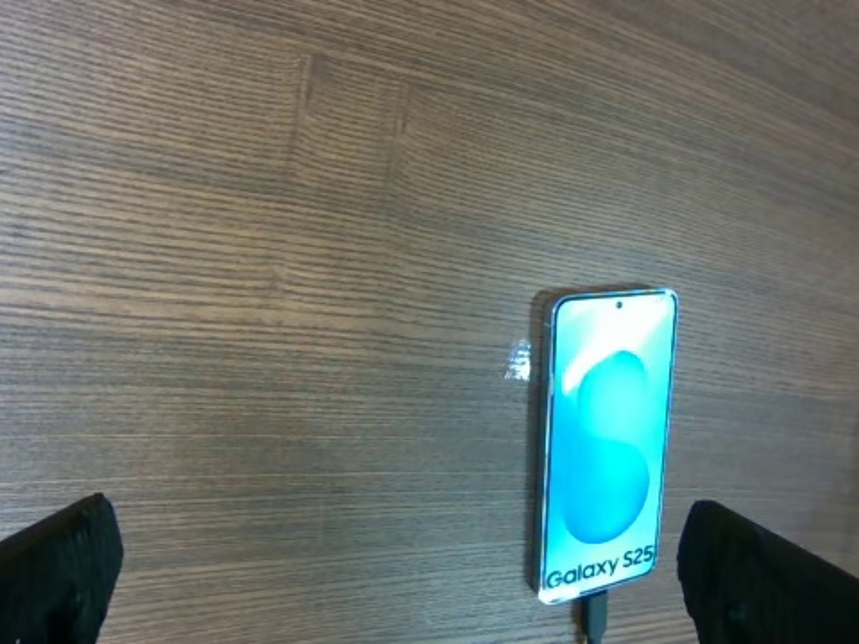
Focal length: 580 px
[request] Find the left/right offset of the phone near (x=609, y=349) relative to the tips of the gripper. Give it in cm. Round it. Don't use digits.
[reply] Right nine centimetres
